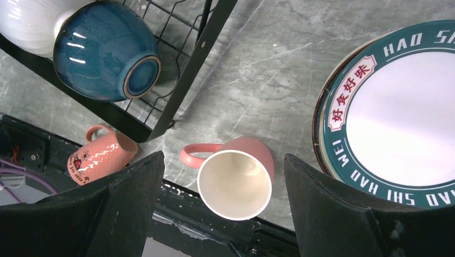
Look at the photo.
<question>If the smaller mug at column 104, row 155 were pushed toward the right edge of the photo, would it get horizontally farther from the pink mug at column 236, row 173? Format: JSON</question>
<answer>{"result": "no"}</answer>
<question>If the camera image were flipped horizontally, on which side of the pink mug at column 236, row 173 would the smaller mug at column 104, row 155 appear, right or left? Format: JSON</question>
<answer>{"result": "right"}</answer>
